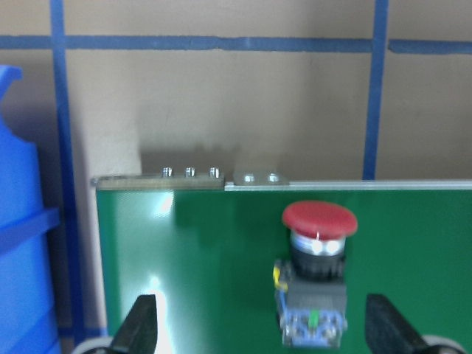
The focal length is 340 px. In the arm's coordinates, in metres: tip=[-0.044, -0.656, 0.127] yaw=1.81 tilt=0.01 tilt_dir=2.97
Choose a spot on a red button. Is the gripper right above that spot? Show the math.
Red button: pixel (313, 219)
Spot straight below the gripper: (258, 263)
Offset right in the picture: about 0.032 m
Offset up in the picture: about 0.028 m
Picture right, in the arm's axes = (cos(yaw), sin(yaw)) = (cos(1.81), sin(1.81)) = (-0.237, 0.972)
Picture up, in the arm's axes = (-sin(yaw), cos(yaw)) = (-0.972, -0.237)
Move = offset right * picture right + offset up * picture up = 0.032 * (-0.237, 0.972) + 0.028 * (-0.972, -0.237) = (-0.035, 0.024) m
Target = tip + move = (-0.044, -0.656) + (-0.035, 0.024) = (-0.079, -0.632) m
Distance to move = sqrt((-0.035)^2 + 0.024^2) = 0.042 m
Lined up (within 0.02 m)? 0.042 >= 0.02, so no
